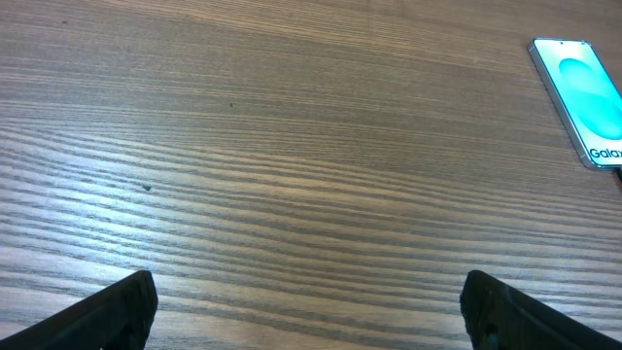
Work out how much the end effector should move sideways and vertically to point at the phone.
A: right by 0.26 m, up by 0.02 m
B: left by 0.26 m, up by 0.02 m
A

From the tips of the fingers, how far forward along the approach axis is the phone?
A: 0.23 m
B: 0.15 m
A

